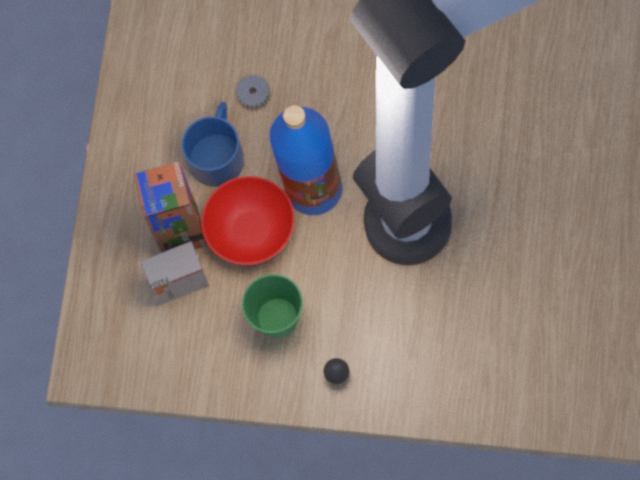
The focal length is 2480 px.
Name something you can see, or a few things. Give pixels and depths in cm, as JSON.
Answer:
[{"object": "ball", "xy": [336, 371], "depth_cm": 367.7}, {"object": "bowl", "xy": [248, 220], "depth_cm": 380.2}]

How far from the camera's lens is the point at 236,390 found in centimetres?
372.2

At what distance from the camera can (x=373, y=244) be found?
3.742 m

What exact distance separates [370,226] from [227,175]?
9.30 inches

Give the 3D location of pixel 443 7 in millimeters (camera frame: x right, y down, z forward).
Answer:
(155, -292, 3115)

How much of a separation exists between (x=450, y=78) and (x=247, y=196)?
36.7cm

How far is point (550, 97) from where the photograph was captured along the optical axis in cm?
382.5

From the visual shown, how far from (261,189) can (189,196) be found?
164 millimetres

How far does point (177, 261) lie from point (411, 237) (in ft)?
1.156

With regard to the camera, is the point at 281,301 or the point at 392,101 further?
the point at 281,301

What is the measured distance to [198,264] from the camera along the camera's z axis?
12.137ft

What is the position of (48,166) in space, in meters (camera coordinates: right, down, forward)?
(-0.522, -0.141, 4.767)

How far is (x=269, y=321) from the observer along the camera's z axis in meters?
3.748

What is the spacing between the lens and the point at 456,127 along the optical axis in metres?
3.824

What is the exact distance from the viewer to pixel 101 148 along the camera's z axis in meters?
3.865

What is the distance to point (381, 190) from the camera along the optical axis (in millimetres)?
3570

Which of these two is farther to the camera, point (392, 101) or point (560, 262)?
point (560, 262)
